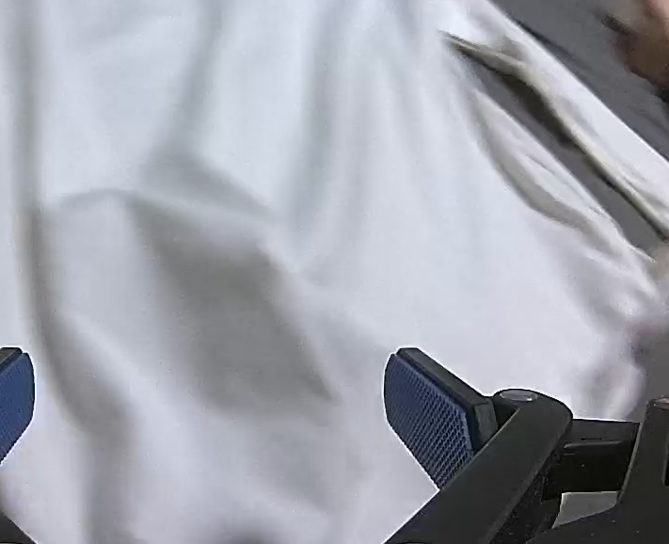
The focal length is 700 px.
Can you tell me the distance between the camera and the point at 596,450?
9.6 cm

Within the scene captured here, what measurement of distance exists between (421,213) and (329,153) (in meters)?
0.052

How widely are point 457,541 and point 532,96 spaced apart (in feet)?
1.706

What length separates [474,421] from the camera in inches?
4.27

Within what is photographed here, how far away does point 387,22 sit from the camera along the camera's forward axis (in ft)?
1.511

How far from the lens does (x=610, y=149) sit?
1.718 ft

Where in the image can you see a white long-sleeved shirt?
(171, 121)

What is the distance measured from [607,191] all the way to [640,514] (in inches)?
18.10

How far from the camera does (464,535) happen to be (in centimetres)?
7.1

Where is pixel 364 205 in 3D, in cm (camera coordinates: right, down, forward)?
(1.4, -3.0, 31.7)

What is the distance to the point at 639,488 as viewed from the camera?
76 mm

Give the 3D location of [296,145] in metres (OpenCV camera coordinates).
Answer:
(-0.017, -0.059, 0.322)

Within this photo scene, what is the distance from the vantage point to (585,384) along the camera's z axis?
1.016 feet

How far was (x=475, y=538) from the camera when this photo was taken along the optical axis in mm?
70
